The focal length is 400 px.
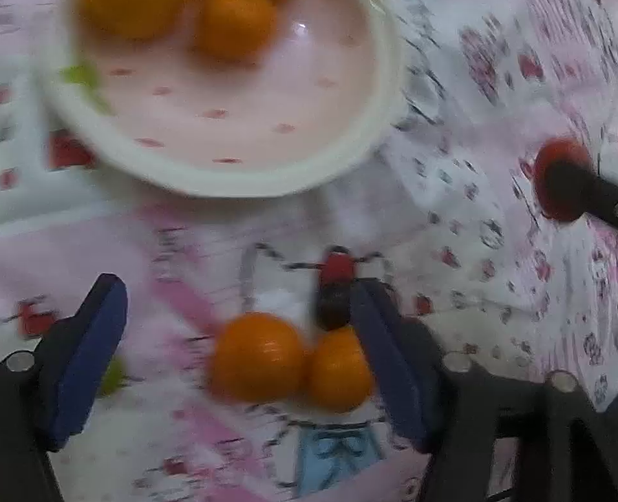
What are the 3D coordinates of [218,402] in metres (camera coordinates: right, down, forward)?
(-0.041, 0.075, 0.182)

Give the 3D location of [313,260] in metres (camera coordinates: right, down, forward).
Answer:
(0.002, 0.005, 0.206)

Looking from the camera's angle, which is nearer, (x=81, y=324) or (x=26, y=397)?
(x=26, y=397)

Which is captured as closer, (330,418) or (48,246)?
(48,246)

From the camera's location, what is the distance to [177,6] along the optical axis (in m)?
0.16

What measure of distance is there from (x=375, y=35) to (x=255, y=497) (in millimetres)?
260

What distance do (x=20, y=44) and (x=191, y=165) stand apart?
0.12 meters

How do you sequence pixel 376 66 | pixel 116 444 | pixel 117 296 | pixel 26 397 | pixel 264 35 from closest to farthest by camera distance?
1. pixel 26 397
2. pixel 117 296
3. pixel 116 444
4. pixel 264 35
5. pixel 376 66

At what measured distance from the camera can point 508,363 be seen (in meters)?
0.22

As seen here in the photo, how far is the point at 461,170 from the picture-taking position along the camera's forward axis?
0.23 meters

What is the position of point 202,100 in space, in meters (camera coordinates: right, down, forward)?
(-0.054, -0.077, 0.190)

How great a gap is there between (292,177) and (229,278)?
57 mm

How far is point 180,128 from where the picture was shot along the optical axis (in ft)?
0.60

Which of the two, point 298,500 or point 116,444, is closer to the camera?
point 116,444

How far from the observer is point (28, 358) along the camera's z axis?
71mm

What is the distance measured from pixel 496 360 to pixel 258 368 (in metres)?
0.15

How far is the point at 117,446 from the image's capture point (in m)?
0.16

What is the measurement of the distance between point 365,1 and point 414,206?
126mm

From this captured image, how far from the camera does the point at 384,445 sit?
0.20 meters

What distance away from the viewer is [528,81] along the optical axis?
26.0 cm

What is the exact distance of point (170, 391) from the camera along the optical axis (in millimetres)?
174

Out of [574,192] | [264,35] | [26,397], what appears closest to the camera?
[26,397]

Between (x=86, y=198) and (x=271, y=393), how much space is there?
12.1 centimetres
